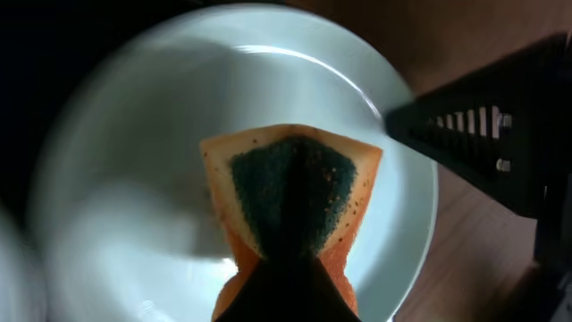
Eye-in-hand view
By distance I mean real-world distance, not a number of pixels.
Q1. Determine the distance from the point at [61, 287] to the point at [104, 170]. Answer in a sentence.
A1. I get 5.2 centimeters.

Q2. Please tell me the depth of the point at [371, 74] as seen from the camera. Tell me briefly.
A2. Roughly 15.2 centimeters.

Q3. In terms of distance from the camera, does the point at [183, 53] exceed the point at [542, 237]?
A3. Yes

Q4. Which is nearest the camera out of the point at [382, 248] and the point at [113, 95]? Answer in a sentence.
A4. The point at [113, 95] is the nearer one.

Q5. What's the distance to the point at [104, 170] from the camera position? Tell me briefly.
A5. 12.7 centimeters, roughly.

Q6. What's the distance to the point at [61, 287] from the camera position? Tell me briefly.
A6. 12.2 centimeters, roughly.

Q7. Please give distance of the point at [371, 74] from the point at [542, 237]. Answer in a sentence.
A7. I get 10.0 centimeters.

